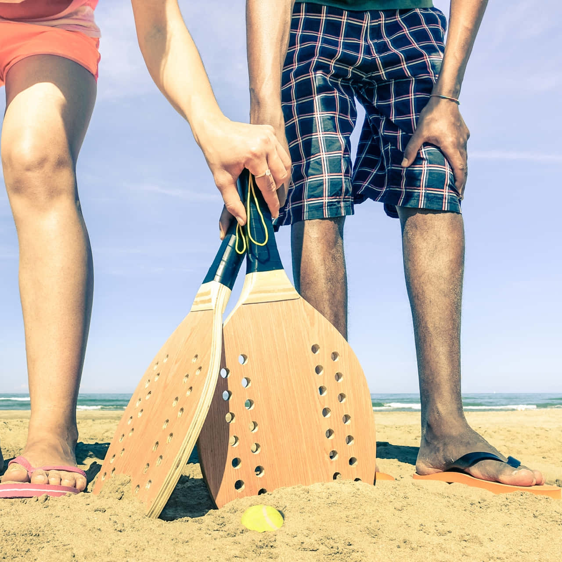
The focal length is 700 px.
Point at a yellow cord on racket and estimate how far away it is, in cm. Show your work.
Location: (246, 226)
Endpoints: (246, 250), (249, 170)
Size in pixels = √((249 − 246)² + (250 − 170)²) = 80 px
Real size ≈ 11.2 cm
Depth = focal length × real size ÷ size in pixels = 700 × 11.2 ÷ 80 = 98.0 cm
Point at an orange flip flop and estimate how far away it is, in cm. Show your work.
Location: (487, 485)
Endpoints: (414, 475), (560, 489)
Size in pixels = √((560 − 414)² + (489 − 475)²) = 147 px
Real size ≈ 21.3 cm
Depth = focal length × real size ÷ size in pixels = 700 × 21.3 ÷ 147 = 101.4 cm
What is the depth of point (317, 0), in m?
1.251
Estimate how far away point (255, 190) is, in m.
0.961
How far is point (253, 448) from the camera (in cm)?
88.3
